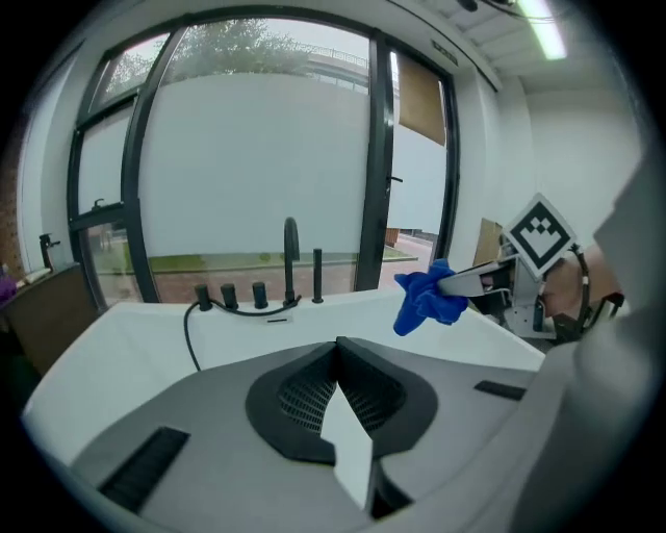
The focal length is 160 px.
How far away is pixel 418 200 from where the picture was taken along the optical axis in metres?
1.067

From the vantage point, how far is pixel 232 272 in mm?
860

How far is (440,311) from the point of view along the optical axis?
0.204 m

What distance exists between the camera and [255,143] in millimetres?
665

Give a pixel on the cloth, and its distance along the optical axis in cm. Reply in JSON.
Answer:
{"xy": [426, 299], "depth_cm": 21.7}

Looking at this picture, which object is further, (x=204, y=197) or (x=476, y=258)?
(x=476, y=258)

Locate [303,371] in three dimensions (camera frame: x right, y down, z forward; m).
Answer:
(-0.015, 0.053, 0.070)

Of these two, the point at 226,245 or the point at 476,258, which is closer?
the point at 226,245

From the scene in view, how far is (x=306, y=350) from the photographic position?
0.091 meters

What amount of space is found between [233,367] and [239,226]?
0.908m

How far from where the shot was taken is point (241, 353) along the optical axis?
1.527 feet

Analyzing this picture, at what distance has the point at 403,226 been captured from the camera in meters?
1.097

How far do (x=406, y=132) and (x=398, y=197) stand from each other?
0.504m

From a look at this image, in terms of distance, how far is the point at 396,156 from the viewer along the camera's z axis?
2.981 ft

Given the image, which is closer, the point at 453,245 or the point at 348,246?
the point at 348,246

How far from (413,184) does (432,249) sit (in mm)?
650

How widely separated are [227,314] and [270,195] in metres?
0.651

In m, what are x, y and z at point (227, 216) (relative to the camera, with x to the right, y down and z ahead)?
(-0.583, -0.279, 0.749)
